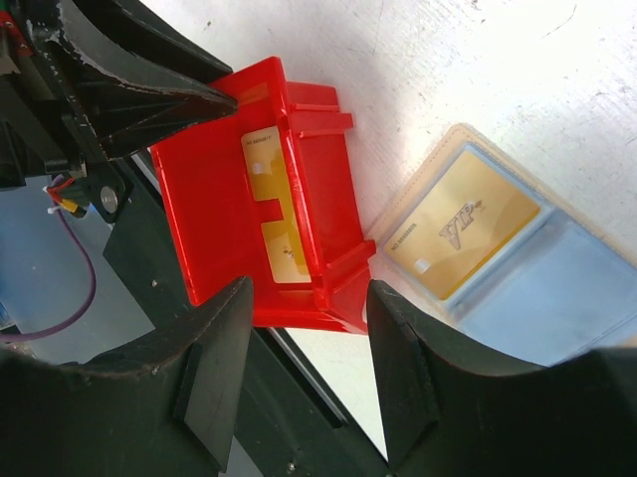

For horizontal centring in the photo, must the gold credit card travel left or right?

Left.

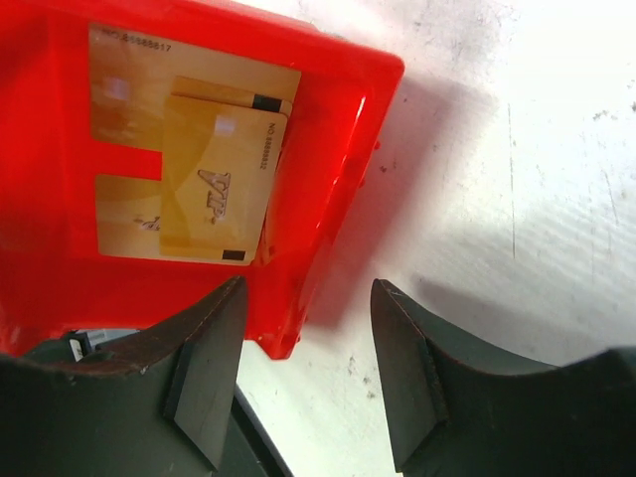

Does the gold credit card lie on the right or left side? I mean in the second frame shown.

Left.

